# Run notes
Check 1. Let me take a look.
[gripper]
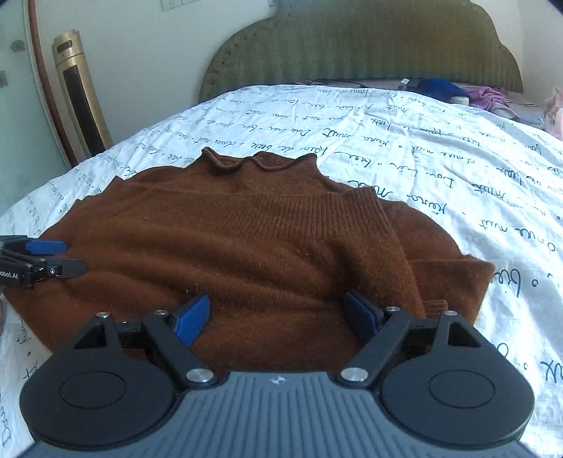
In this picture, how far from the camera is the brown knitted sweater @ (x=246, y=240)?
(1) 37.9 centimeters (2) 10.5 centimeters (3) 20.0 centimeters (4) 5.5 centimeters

3

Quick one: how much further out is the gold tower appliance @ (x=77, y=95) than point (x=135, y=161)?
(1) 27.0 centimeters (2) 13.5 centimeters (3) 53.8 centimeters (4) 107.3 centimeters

1

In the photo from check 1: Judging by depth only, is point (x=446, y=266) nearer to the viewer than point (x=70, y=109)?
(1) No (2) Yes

2

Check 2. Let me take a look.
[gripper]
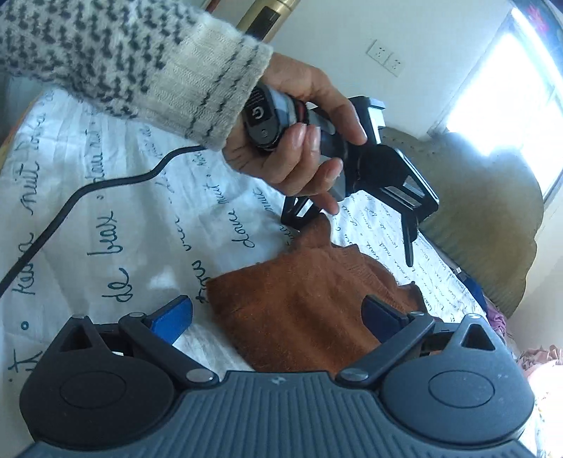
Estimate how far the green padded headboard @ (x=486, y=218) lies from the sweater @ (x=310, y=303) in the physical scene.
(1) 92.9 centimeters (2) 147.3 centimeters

2

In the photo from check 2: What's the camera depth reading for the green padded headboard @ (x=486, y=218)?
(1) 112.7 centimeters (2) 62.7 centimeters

1

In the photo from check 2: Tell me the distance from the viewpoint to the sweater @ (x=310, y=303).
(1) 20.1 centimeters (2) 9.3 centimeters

1

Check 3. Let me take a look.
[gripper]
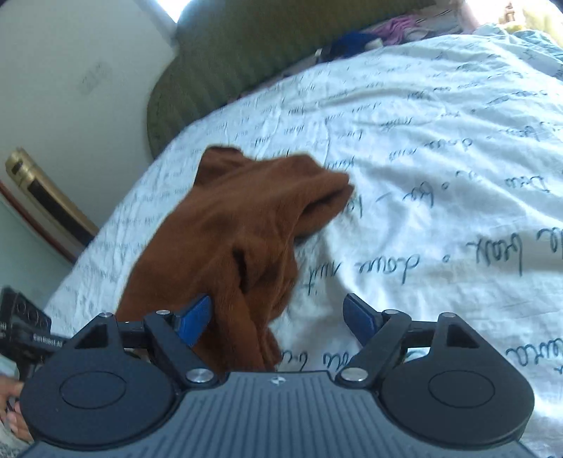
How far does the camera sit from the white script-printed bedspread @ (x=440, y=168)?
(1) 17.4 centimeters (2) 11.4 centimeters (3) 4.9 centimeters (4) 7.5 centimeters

1

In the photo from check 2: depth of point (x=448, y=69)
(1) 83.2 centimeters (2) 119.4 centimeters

1

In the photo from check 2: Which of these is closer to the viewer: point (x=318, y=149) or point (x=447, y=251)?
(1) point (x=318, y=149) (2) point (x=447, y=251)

1

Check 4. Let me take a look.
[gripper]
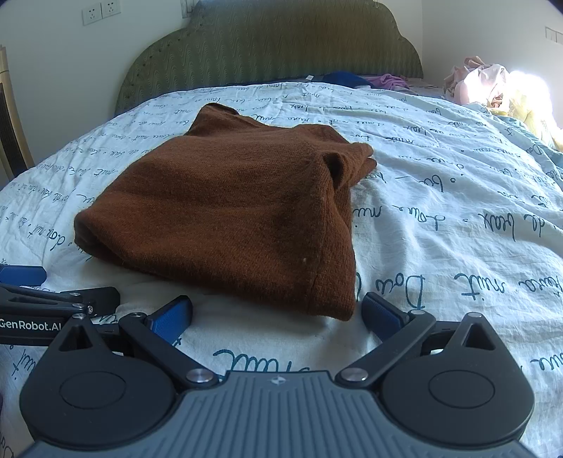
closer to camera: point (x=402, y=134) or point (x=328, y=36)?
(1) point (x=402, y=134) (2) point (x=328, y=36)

1

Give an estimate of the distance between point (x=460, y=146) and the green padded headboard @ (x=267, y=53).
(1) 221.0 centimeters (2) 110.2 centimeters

2

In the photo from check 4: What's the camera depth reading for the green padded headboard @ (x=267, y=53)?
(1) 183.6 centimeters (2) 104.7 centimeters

2

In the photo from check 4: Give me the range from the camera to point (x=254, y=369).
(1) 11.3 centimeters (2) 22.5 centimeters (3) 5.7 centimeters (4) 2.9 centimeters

1

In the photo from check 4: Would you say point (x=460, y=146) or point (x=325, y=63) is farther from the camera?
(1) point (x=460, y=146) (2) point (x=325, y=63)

2

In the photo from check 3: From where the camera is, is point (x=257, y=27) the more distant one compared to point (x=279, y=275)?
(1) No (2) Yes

2

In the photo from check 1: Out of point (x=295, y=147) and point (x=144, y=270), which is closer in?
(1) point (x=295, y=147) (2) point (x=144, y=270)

2

